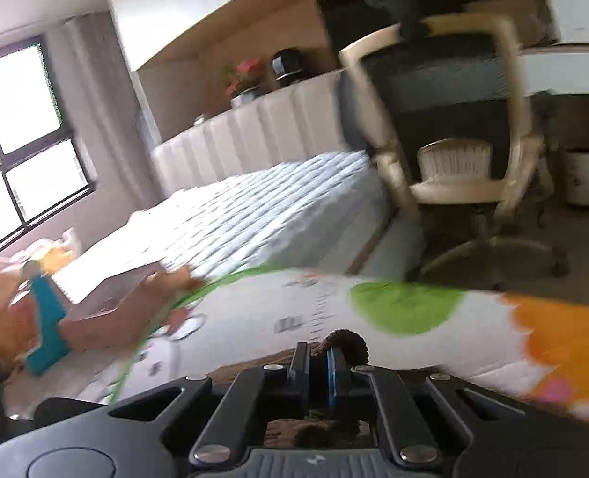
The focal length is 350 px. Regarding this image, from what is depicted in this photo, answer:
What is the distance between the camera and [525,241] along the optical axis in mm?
1046

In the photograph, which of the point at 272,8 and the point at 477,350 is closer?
the point at 477,350

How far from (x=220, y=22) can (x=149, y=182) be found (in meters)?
1.42

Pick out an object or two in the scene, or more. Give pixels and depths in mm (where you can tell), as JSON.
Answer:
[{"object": "small bin", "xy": [585, 177], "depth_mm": 1223}, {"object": "white play mat", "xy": [274, 322], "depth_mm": 396}, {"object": "window", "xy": [7, 139]}, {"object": "beige office chair", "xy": [452, 139], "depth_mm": 848}, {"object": "quilted white bed", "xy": [264, 219], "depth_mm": 872}]

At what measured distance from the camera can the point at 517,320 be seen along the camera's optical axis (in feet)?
0.86

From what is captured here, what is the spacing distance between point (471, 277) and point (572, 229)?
25.77 inches

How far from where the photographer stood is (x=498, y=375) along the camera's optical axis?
0.22 meters

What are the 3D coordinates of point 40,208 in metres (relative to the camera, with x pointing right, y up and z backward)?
(-1.903, 0.270, -2.071)

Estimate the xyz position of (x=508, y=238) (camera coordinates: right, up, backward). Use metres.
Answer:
(0.773, 0.017, -1.080)

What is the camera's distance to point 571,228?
46.94 inches

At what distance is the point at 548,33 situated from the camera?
3.383ft

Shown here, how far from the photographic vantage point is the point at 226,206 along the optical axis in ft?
3.87

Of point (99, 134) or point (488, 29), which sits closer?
point (488, 29)

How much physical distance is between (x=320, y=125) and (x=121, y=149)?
1.83 metres

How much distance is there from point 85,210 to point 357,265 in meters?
2.25

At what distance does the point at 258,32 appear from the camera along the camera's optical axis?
184.1 cm

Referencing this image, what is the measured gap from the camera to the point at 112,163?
243.6 cm

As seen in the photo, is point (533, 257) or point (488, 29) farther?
point (533, 257)
